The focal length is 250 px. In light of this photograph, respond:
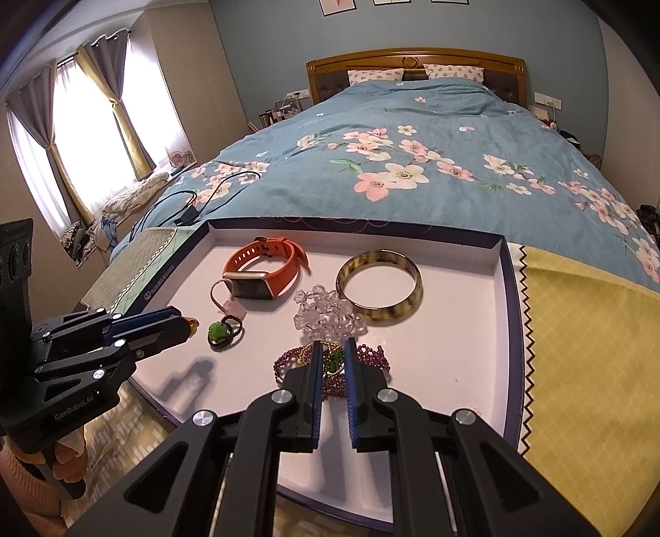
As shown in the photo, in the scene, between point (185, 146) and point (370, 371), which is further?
point (185, 146)

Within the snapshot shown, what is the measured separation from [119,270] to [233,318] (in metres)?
0.319

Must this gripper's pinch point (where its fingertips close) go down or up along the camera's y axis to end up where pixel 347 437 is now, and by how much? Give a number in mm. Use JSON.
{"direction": "down", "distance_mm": 45}

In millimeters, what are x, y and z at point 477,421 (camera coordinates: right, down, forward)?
(46, 42, 62)

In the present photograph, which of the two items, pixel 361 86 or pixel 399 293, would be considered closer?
pixel 399 293

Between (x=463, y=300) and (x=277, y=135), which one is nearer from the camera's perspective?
(x=463, y=300)

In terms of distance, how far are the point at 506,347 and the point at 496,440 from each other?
0.087 meters

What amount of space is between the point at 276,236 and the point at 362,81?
1.946 m

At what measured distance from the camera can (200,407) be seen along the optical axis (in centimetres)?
14.4

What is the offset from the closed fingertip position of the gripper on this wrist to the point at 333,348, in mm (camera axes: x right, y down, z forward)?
(0, 2, 23)

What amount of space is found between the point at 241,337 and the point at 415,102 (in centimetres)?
149.3

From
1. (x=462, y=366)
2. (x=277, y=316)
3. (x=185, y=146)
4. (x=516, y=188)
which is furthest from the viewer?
(x=185, y=146)

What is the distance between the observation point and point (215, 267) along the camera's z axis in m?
0.247

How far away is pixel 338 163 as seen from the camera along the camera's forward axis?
0.474 m

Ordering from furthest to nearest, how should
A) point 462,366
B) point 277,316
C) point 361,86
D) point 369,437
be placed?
point 361,86, point 277,316, point 462,366, point 369,437

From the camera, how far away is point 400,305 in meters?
0.159

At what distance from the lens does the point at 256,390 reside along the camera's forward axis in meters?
0.148

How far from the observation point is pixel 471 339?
0.141 metres

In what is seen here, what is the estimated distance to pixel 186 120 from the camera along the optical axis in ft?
5.592

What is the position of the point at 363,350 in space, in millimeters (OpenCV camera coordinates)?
(19, 39, 149)

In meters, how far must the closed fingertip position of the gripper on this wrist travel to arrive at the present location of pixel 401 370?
0.043

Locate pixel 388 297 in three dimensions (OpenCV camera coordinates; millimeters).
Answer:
(40, 8, 177)

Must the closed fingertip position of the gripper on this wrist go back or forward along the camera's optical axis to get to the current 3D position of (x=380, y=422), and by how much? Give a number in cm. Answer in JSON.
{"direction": "back", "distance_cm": 5.7}

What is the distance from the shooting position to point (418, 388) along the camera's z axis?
0.130 meters

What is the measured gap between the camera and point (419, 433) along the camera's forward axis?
6.1 cm

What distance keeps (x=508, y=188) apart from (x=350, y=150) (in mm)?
356

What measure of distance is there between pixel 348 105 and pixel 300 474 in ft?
5.312
